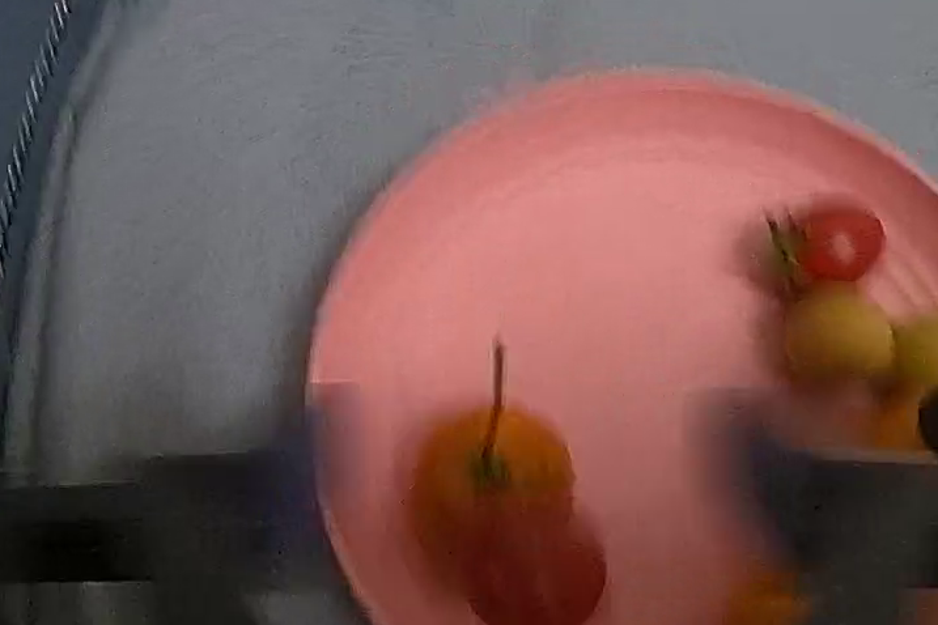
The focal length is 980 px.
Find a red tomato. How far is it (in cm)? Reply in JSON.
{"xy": [535, 568], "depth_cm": 20.0}
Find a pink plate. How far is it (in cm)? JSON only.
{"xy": [586, 225], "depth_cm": 27.7}
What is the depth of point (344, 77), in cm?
29.9
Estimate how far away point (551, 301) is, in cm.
26.4
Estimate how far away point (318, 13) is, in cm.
31.2
